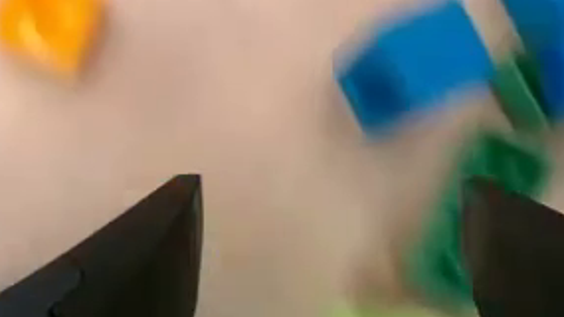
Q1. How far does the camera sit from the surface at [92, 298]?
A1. 65 mm

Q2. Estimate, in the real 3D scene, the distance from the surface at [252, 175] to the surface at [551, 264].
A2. 174 mm

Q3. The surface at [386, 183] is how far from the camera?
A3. 256 mm

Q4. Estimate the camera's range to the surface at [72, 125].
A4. 236 mm

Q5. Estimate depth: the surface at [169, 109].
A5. 243 mm

